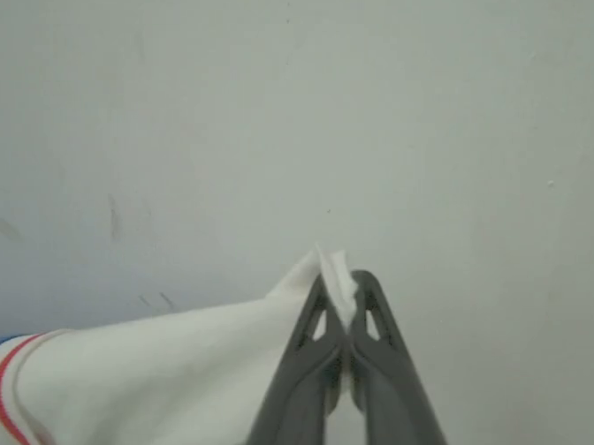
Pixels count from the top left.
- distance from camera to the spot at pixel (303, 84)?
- About 19.4 cm
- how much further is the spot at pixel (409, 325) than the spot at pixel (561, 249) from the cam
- About 3.3 cm
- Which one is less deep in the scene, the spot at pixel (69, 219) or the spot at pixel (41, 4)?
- The spot at pixel (41, 4)
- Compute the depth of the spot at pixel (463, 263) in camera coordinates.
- About 22.4 cm
